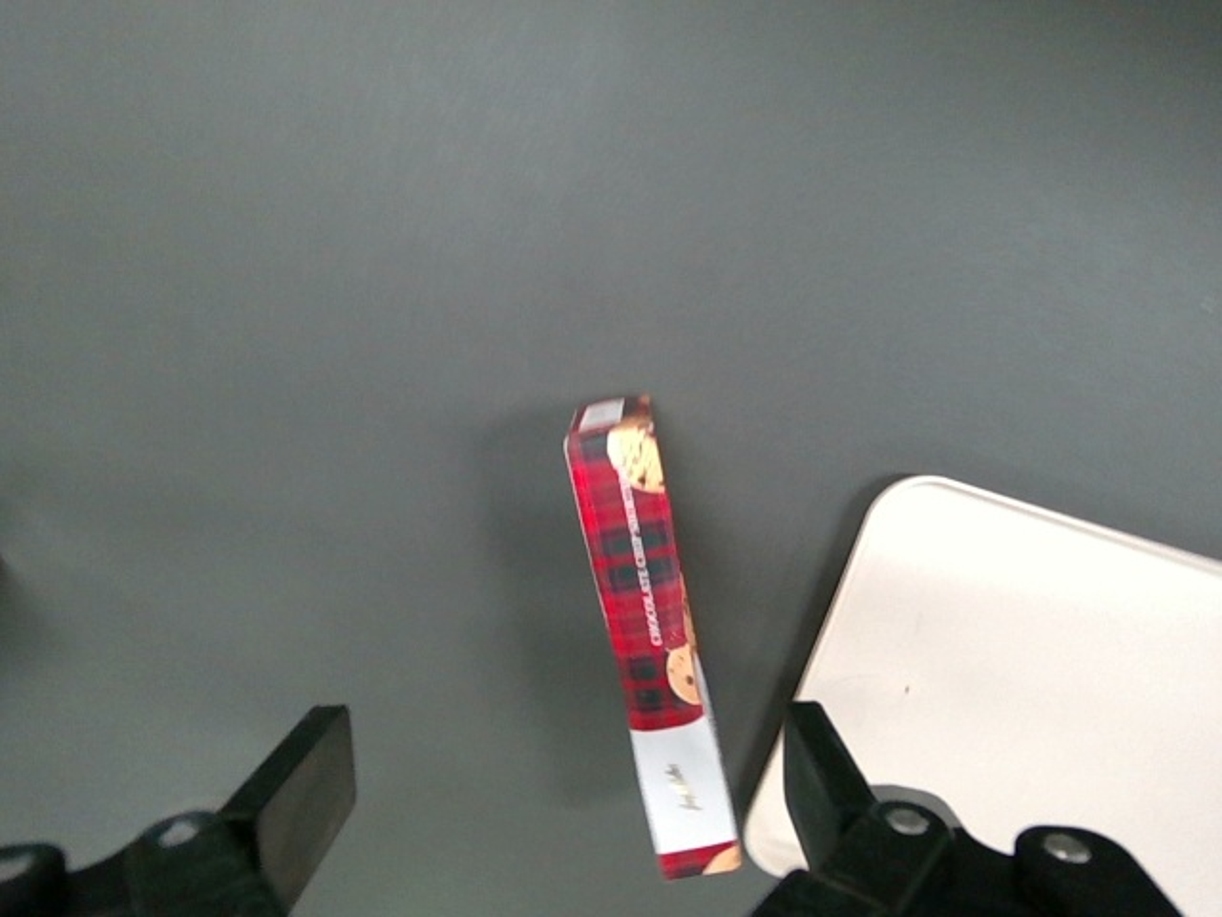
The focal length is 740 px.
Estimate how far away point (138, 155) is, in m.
0.372
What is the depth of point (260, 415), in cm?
40.2
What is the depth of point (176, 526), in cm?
41.4
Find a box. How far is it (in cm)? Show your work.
Position in the image: (644, 612)
Edges: (612, 647), (692, 630)
Size in the image = √((692 − 612)² + (647 − 630)²) = 82 px
True size ≈ 3.8 cm
Distance = focal length × true size / size in the image = 740 × 3.8 / 82 = 34.3 cm
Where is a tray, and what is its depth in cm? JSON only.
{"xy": [1032, 688], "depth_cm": 45.5}
